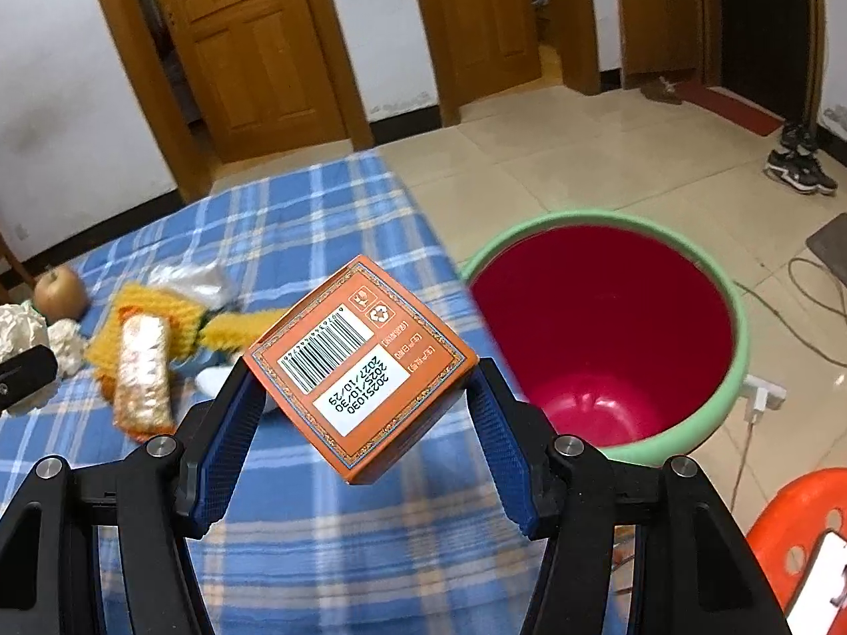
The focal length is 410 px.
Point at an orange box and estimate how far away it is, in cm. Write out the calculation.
Position in the image: (362, 366)
Endpoints: (298, 427), (427, 308)
Apparent span = √((427 - 298)² + (427 - 308)²) = 176 px
Actual span ≈ 4.2 cm
Depth = focal length × actual span / apparent span = 410 × 4.2 / 176 = 9.8 cm
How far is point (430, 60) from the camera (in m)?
1.738
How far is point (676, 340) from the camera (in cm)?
30.2
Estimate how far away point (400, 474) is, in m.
0.194
